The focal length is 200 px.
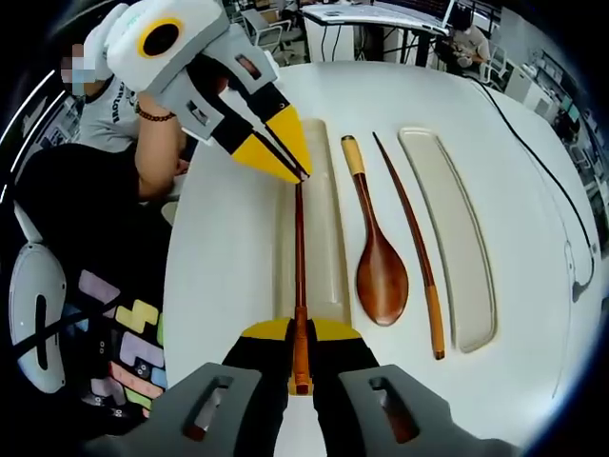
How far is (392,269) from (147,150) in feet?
1.118

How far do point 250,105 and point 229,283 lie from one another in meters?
0.135

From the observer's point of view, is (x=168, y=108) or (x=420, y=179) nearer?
(x=168, y=108)

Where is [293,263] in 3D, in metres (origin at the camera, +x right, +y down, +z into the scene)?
(-0.006, 0.027, 0.153)

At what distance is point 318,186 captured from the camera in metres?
0.177

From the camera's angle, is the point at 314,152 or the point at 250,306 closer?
the point at 250,306

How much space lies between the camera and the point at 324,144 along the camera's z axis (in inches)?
7.76

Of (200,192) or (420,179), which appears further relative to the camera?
(200,192)

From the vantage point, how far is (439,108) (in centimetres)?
21.2

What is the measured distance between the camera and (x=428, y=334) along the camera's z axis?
116 mm

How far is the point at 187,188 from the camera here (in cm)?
20.5

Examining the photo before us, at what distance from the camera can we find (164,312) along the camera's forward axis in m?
0.150

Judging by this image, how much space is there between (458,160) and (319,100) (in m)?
0.196

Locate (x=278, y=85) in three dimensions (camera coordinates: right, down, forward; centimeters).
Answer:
(-3.9, -23.8, 27.3)

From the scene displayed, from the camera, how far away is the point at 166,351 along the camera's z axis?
0.134 metres

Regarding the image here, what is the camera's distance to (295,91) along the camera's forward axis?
0.255 m

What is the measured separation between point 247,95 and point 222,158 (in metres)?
0.123
